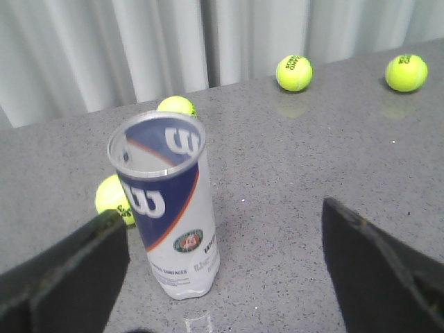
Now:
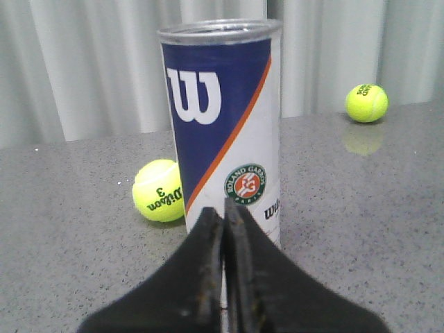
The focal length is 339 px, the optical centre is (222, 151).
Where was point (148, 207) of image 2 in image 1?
hidden
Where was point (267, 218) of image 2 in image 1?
[206, 252]
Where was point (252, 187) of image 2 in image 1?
[193, 241]
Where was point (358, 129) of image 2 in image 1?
[287, 100]
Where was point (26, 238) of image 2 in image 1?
[8, 250]
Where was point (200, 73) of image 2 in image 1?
[147, 191]
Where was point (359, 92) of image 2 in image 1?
[287, 66]
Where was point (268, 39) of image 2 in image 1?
[195, 164]
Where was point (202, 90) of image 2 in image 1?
[150, 200]
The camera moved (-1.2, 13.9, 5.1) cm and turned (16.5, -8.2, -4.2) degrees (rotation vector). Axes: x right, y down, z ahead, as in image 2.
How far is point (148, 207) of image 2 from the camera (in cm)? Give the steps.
Match in image 1: hidden, so can't triangulate
Depth ≈ 34.7 cm
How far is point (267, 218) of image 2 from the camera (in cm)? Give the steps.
Match in image 1: (206, 252)
Lens distortion: small
Corrected for the turn = (206, 252) rotated by (-16.5, 8.2, 4.2) degrees = (244, 372)
Shift in y = 372 - 218 = 154 px
Pixels from centre = 372 - 151 = 221 px
Depth = (focal length · move down - pixels from centre · move ahead) / shift = (339 · 13.9 - 221 · 5.1) / 154 = (4712.1 - 1127.1) / 154 = 3585 / 154 = 23.3 cm
